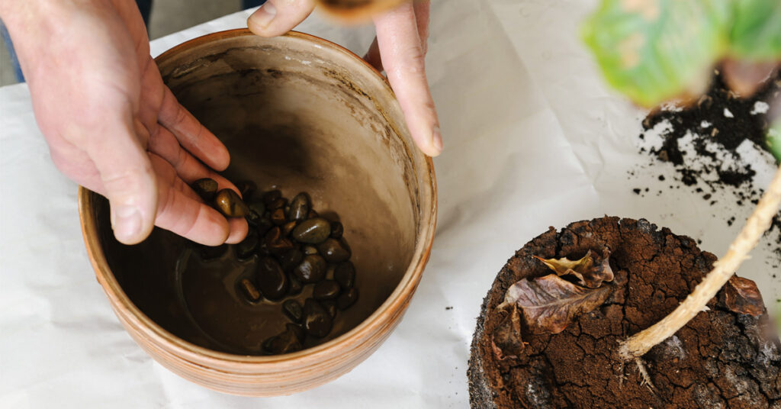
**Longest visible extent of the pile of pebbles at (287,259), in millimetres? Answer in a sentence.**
The span of the pile of pebbles at (287,259) along its longest direction is 128 millimetres.

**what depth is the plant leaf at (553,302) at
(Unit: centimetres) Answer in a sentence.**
Relative to the camera, the plant leaf at (553,302) sits at a depth of 43.9 centimetres.

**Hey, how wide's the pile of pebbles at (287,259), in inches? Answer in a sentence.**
The pile of pebbles at (287,259) is roughly 3.2 inches across.

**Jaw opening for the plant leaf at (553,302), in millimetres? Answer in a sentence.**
The breadth of the plant leaf at (553,302) is about 31 millimetres.

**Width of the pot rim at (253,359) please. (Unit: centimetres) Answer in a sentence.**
In reality, the pot rim at (253,359) is 17.0 centimetres wide.

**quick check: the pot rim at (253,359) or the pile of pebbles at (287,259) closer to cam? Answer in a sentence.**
Checking the pot rim at (253,359) against the pile of pebbles at (287,259), the one with less depth is the pot rim.

